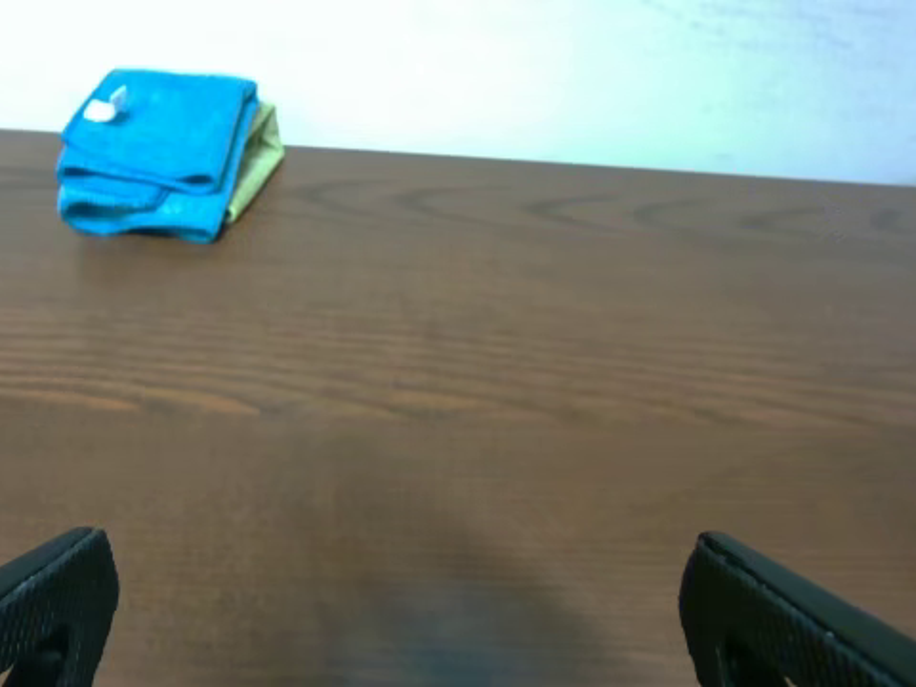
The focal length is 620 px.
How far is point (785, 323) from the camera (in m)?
0.428
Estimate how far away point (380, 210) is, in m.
0.512
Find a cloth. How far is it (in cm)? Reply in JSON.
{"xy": [149, 163], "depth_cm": 43.5}
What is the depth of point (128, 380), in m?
0.338
